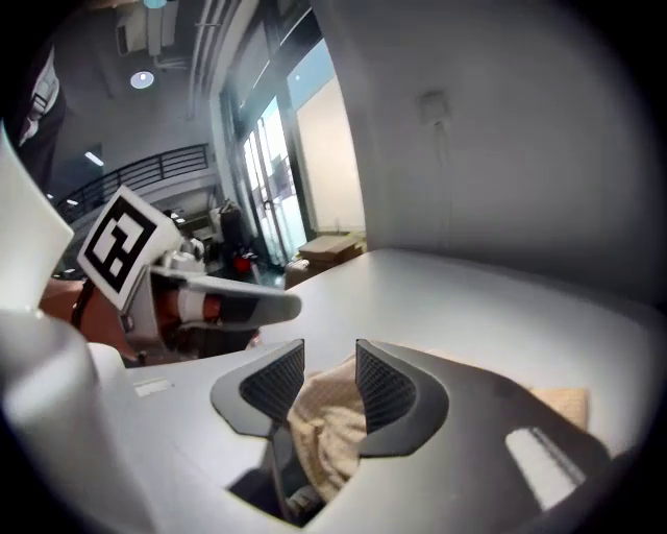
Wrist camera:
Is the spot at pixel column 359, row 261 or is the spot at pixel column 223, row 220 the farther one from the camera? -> The spot at pixel column 223, row 220
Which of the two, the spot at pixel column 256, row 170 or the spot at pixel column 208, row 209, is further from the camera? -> The spot at pixel column 208, row 209
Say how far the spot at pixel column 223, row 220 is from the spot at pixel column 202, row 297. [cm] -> Approx. 333.0 cm
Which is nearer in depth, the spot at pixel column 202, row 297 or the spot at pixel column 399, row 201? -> The spot at pixel column 202, row 297
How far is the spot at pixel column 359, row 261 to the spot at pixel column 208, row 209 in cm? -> Approx. 440.4 cm
